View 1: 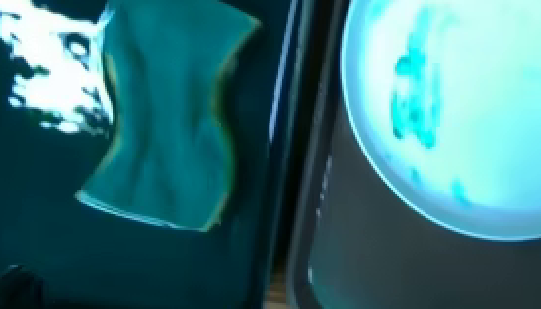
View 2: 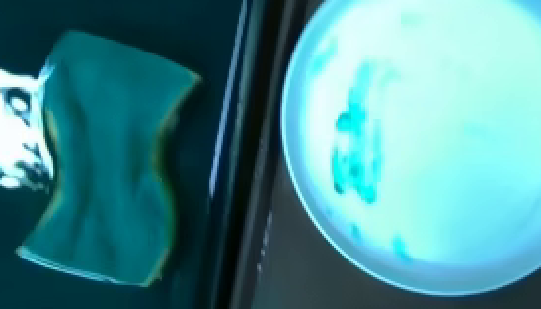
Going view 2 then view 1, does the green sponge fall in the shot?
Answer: no
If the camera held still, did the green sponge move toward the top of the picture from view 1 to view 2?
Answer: no
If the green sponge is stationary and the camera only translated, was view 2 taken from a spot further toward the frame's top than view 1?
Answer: yes
